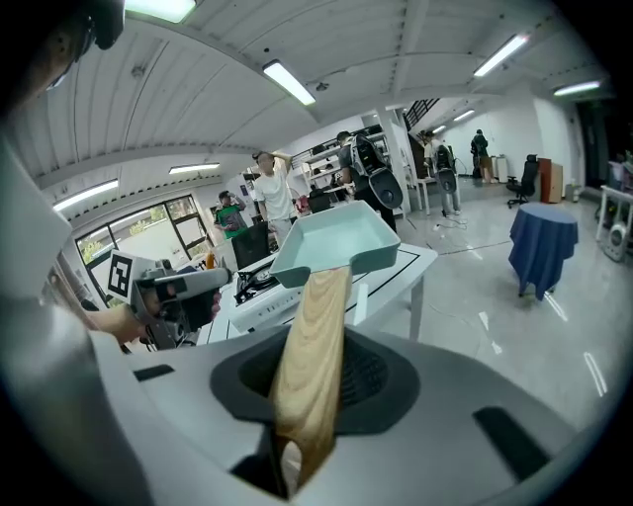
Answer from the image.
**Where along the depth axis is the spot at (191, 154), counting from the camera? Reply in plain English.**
From where the picture was taken, the spot at (191, 154) is about 84.6 inches away.

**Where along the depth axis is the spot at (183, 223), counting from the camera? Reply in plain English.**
From where the picture was taken, the spot at (183, 223) is about 147.4 inches away.

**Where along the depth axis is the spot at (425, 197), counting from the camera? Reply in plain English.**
From where the picture was taken, the spot at (425, 197) is about 98.9 inches away.

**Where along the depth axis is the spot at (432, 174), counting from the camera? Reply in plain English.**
From where the picture was taken, the spot at (432, 174) is about 92.9 inches away.

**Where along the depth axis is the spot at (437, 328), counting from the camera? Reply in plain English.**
From where the picture was taken, the spot at (437, 328) is about 32.5 inches away.

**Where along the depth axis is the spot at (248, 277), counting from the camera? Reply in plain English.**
From where the picture was taken, the spot at (248, 277) is about 20.0 inches away.

